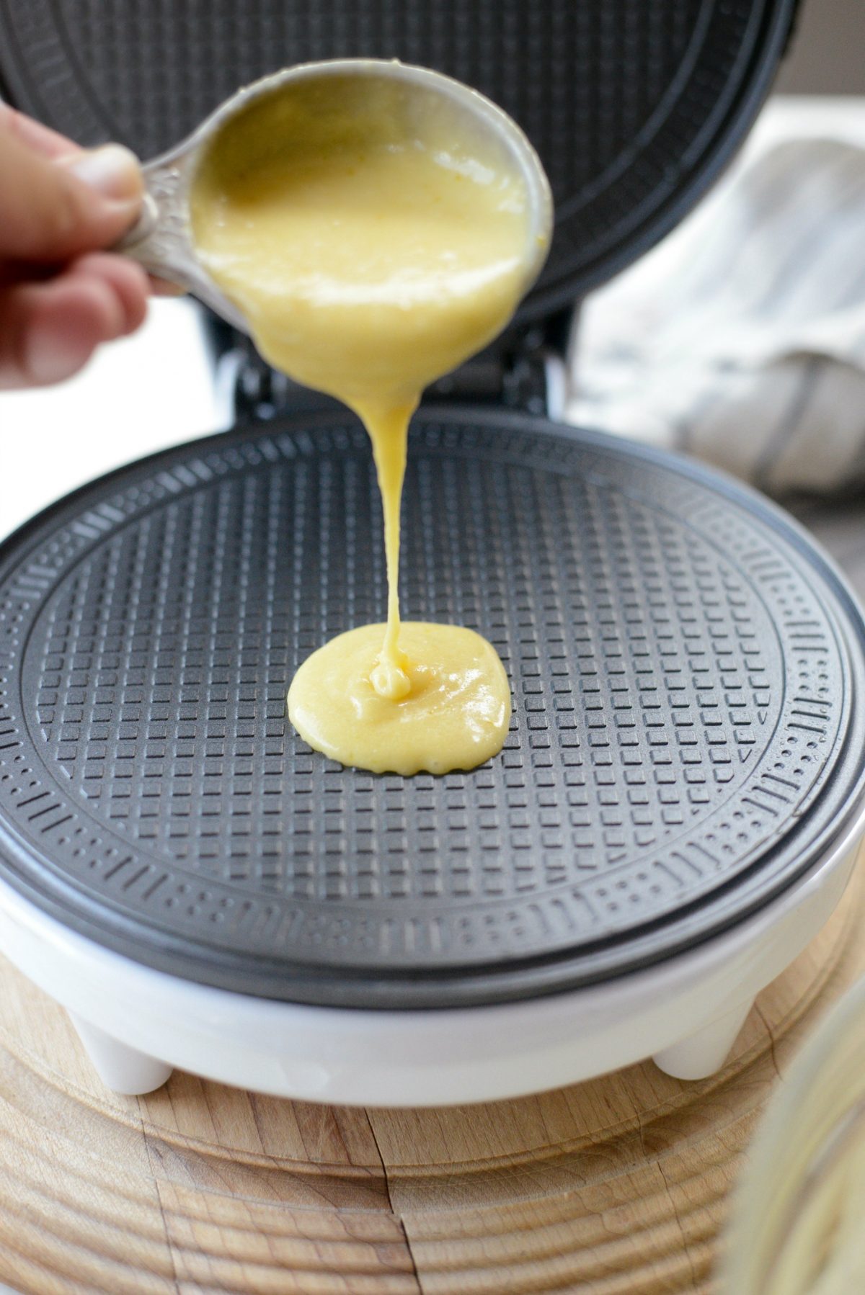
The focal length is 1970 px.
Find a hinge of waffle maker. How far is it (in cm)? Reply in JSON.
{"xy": [475, 381], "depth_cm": 57.8}
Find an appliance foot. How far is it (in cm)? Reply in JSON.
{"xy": [120, 1061], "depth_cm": 41.7}
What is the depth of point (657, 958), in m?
0.386
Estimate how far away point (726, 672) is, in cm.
45.5
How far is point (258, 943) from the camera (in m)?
0.385
